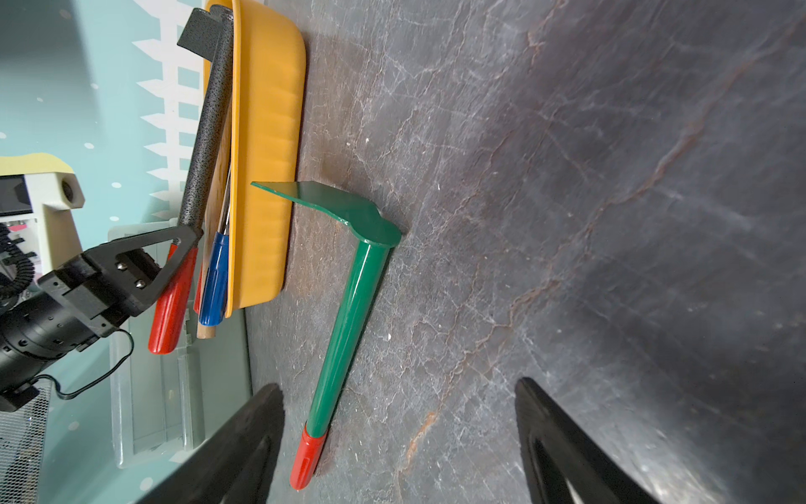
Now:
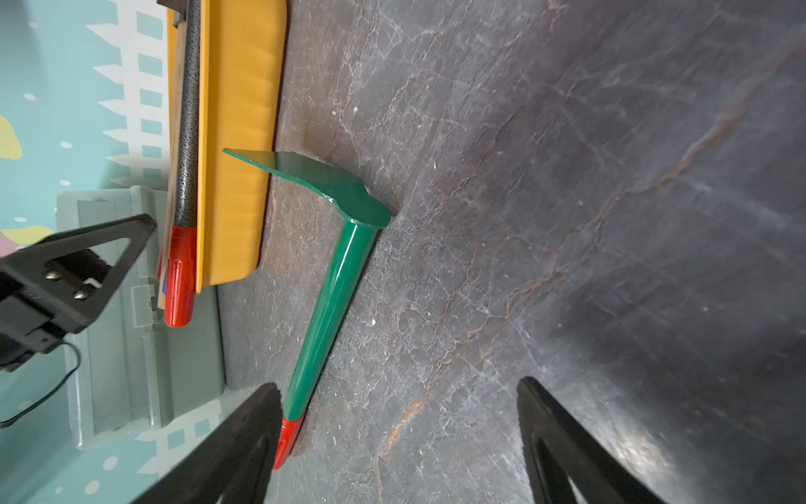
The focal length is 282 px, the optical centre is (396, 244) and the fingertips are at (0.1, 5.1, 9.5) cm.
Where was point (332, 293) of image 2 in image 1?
[350, 310]
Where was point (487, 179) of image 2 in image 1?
[486, 197]
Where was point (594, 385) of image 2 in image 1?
[595, 388]
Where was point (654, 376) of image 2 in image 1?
[649, 376]
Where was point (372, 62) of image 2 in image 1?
[380, 98]
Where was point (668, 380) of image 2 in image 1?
[662, 379]
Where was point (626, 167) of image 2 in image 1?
[607, 181]
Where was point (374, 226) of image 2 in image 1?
[386, 245]
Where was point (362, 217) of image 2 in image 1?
[374, 237]
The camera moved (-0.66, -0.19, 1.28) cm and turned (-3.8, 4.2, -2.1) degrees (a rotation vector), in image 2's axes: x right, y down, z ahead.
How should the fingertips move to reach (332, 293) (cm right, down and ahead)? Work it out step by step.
In image 1: (350, 310)
Lens distortion: small
Corrected for the turn = (350, 310) rotated by (3.8, -4.2, 2.1) degrees = (327, 289)
Parallax in x = 327 - 332 = -5 px, too small to triangulate
Depth ≈ 19.9 cm
Right of the camera ≈ -4.5 cm
Down from the camera ≈ 3.3 cm
Offset = (right, down, depth) - fingertips = (-4.5, 3.3, 19.9) - (0.1, 5.1, 9.5) = (-4.6, -1.8, 10.4) cm
Between the fingers? no
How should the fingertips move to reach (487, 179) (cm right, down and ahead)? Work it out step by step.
In image 1: (486, 197)
Lens distortion: small
Corrected for the turn = (486, 197) rotated by (3.8, -4.2, 2.1) degrees = (467, 182)
Parallax in x = 467 - 487 = -20 px
Pixels from centre = 467 - 396 = 71 px
Depth = (focal length · move right - pixels from centre · move ahead) / parallax = (282 · (-0.66) - 71 · 1.28) / (-20) = (-186.12 - 90.88) / (-20) = -277 / (-20) = 13.8 cm
Right of the camera ≈ 4.5 cm
Down from the camera ≈ -2.9 cm
Offset = (right, down, depth) - fingertips = (4.5, -2.9, 13.8) - (0.1, 5.1, 9.5) = (4.4, -8.0, 4.3) cm
Between the fingers? no
